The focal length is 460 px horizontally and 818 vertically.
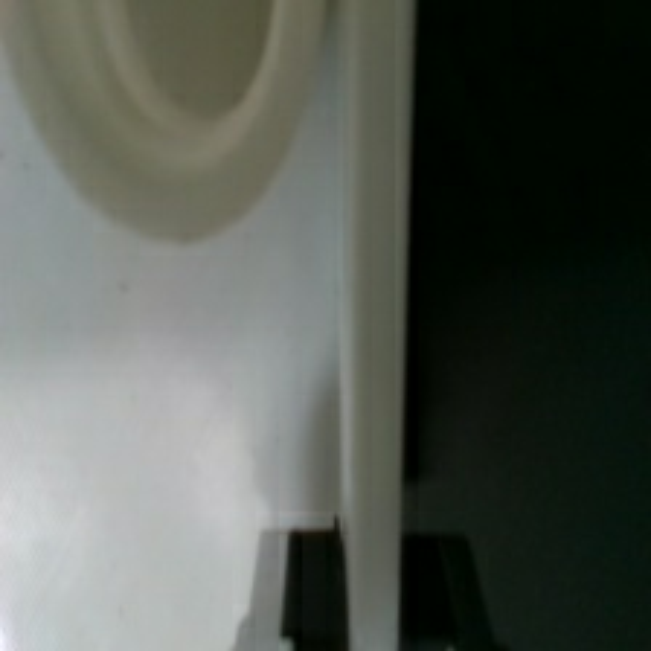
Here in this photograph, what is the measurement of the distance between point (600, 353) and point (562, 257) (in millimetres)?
19

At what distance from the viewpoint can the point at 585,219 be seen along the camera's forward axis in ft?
0.363

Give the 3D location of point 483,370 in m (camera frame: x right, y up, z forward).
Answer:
(0.039, -0.007, 0.117)

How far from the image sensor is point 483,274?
11.2 cm

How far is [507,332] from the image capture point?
0.115m

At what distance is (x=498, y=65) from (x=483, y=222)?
20 mm

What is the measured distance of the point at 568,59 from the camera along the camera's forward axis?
0.103 m

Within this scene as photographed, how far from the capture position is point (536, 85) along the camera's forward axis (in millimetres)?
104

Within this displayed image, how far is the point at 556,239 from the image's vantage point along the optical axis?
0.365 ft

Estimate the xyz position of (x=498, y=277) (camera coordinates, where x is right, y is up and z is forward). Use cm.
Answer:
(4.1, 0.6, 11.3)

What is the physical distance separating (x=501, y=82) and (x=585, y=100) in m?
0.020

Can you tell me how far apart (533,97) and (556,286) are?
0.027 m

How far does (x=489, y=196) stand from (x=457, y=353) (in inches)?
0.91

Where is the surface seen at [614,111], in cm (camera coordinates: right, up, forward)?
(6.5, 2.7, 10.6)

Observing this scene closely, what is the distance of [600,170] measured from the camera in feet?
0.356

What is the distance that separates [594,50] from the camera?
0.103 metres

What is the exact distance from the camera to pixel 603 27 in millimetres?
102
